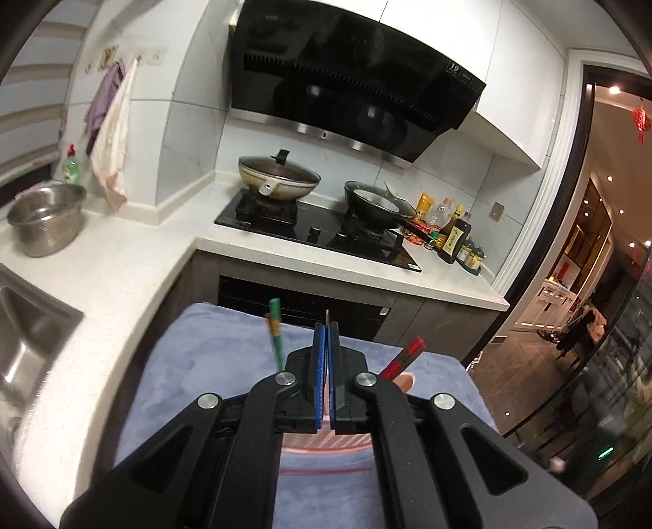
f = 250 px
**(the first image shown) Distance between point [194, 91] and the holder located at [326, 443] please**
Roughly 90.8 centimeters.

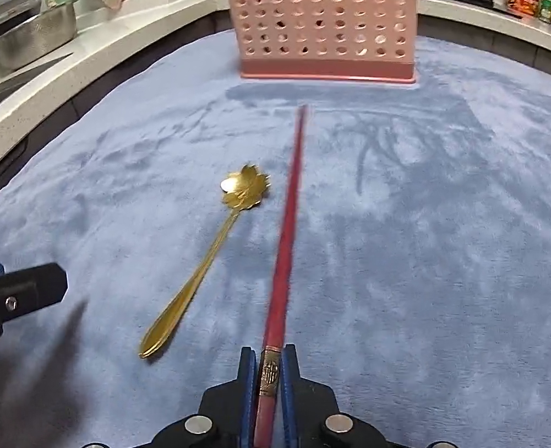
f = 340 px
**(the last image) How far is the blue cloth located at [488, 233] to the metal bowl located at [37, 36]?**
Roughly 93.3 centimeters.

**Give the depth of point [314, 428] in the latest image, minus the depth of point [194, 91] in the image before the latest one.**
-47.1 centimeters.

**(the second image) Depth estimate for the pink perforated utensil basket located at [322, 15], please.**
Roughly 27.7 centimeters.

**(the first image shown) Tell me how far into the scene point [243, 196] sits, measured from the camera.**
Roughly 83.8 centimeters.

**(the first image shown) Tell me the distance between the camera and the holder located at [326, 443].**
Roughly 28.6 centimeters.

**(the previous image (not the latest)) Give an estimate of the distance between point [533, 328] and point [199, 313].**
Roughly 397.9 centimeters.

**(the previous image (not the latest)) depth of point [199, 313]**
Roughly 48.2 centimeters.

